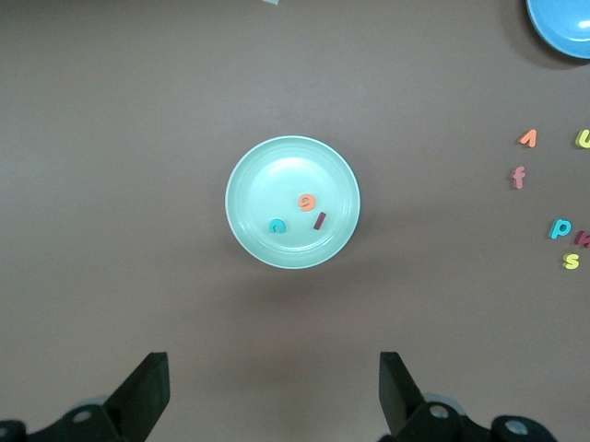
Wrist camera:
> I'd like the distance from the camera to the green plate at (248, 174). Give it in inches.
21 inches
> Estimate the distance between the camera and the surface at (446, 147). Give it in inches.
21 inches
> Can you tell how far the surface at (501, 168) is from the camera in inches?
21 inches
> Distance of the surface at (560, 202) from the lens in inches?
21 inches
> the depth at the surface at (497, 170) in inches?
21 inches
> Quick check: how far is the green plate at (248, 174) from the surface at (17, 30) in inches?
15 inches
